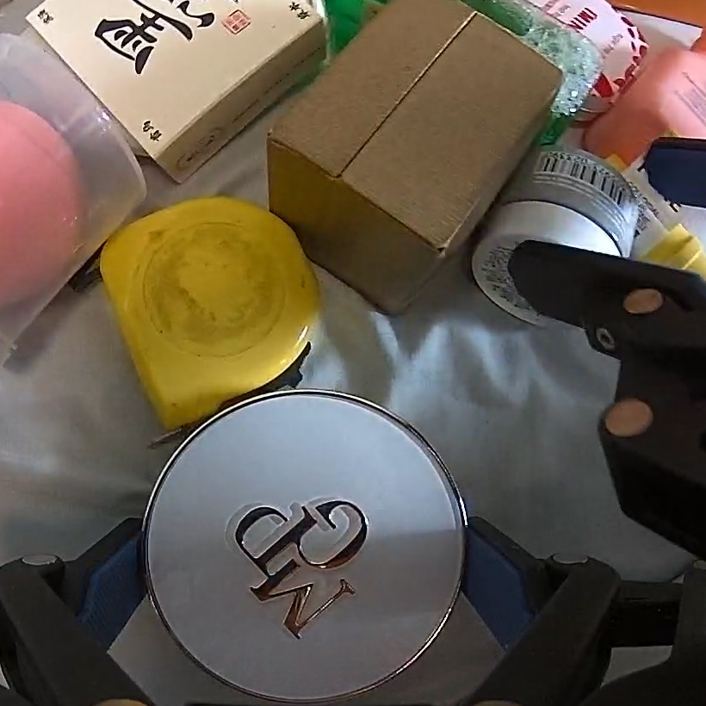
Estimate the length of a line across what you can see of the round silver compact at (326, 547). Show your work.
Physical size ≈ 6.5 cm
Opposite edges: (145, 547), (463, 547)
Apparent size = 463 − 145 = 318 px
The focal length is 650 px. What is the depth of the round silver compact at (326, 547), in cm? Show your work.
Depth = focal length × physical size ÷ apparent size = 650 × 6.5 ÷ 318 = 13.3 cm
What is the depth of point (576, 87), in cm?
14.3
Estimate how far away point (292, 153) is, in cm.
12.2
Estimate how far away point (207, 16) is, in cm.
14.6
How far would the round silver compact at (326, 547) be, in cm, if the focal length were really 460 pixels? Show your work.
Depth = focal length × physical size ÷ apparent size = 460 × 6.5 ÷ 318 = 9.4 cm
